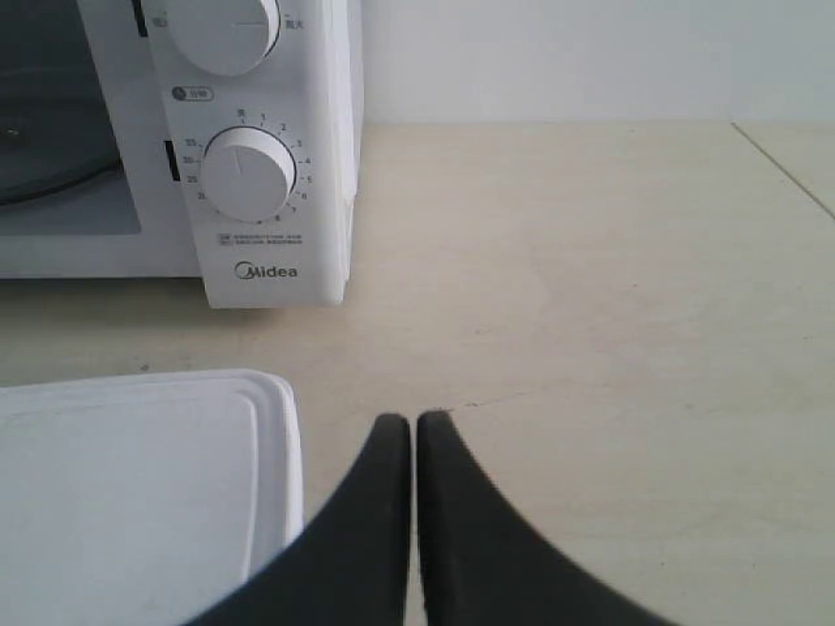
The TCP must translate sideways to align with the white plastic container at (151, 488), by 4.9 inches to the left.
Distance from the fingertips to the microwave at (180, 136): 10.0 inches.
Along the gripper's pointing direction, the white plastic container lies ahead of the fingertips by 6.1 inches.
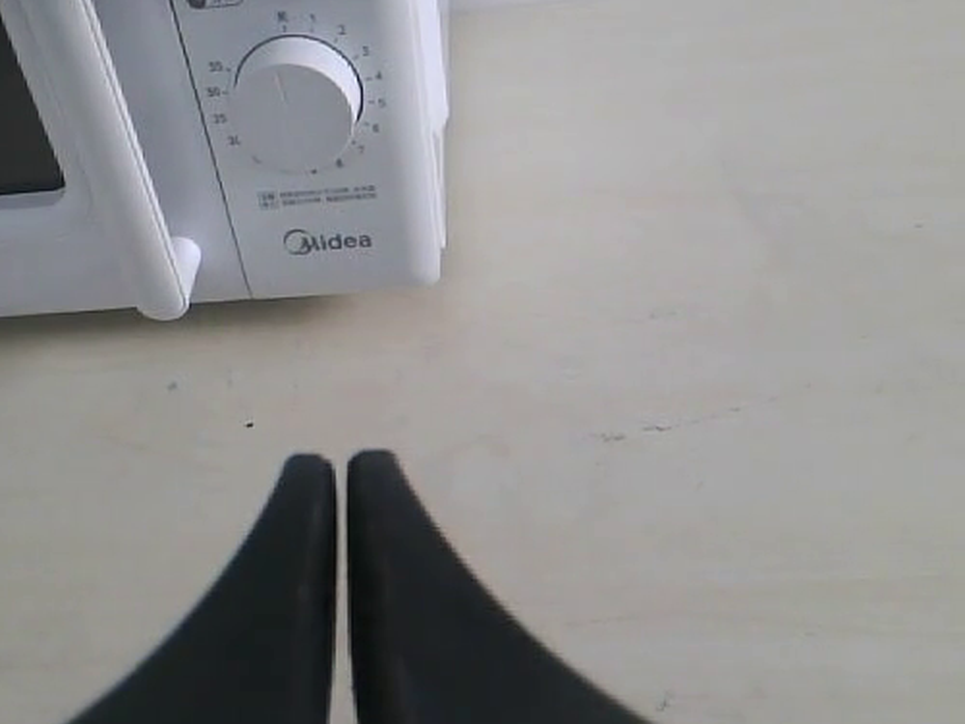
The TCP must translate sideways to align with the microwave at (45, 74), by 4.0 inches to the left.
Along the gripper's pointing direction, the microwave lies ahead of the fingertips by 9.1 inches.
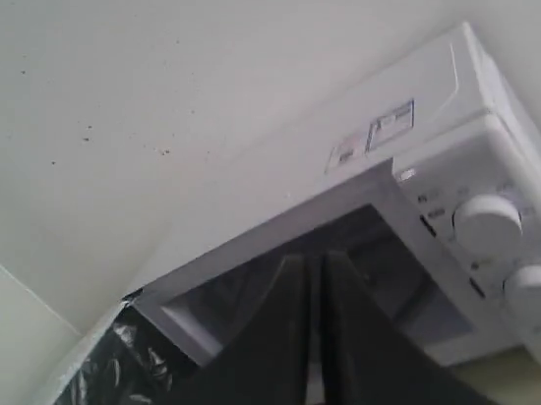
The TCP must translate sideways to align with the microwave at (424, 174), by 3.1 inches to the right.
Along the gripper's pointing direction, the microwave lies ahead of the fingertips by 8.4 inches.
